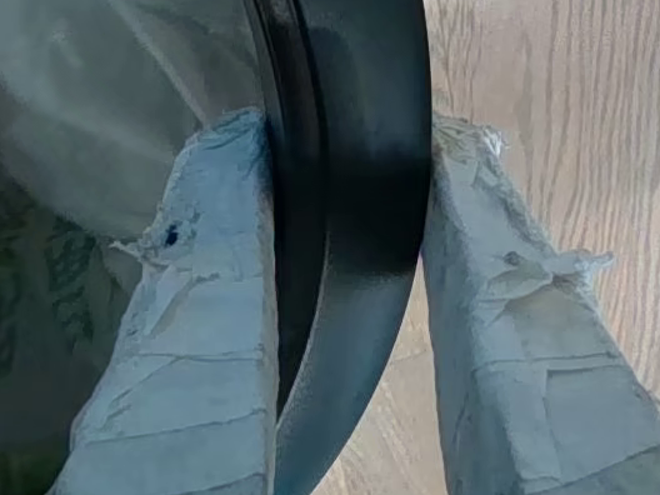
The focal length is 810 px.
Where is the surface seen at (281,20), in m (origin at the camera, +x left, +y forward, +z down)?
(0.008, 0.136, -0.039)

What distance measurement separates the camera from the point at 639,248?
2.122 ft

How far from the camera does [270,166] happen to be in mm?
151

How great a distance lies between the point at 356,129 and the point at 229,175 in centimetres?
2.5

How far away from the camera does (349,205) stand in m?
0.15

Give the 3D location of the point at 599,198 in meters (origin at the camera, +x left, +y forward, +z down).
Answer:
(-0.197, 0.611, -0.037)

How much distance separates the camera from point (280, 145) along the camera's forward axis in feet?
0.49

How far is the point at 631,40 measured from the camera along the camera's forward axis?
1.824 feet

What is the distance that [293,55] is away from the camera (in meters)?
0.14

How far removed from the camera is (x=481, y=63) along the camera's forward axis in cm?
53.4

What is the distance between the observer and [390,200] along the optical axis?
0.510ft

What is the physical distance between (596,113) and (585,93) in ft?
0.06
